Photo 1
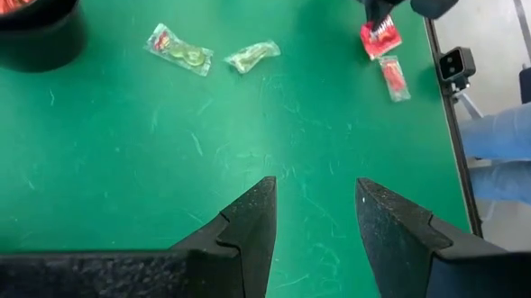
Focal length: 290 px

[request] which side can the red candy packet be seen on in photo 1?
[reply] right
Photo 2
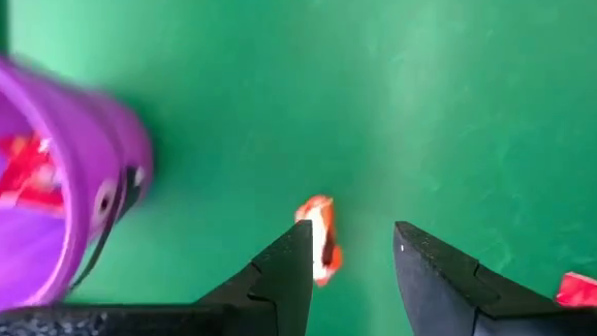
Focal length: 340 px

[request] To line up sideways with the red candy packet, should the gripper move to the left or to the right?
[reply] left
